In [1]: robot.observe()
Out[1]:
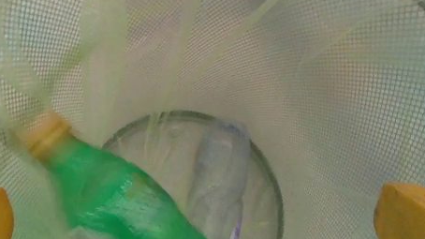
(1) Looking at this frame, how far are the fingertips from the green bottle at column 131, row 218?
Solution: 133 millimeters
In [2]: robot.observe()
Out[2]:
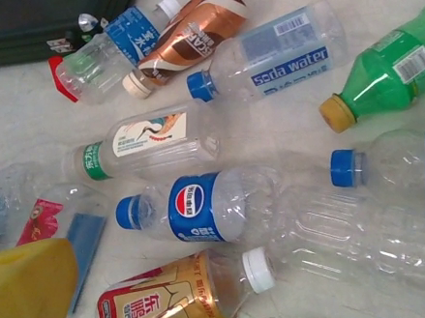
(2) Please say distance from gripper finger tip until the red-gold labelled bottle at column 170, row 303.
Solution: 205 millimeters
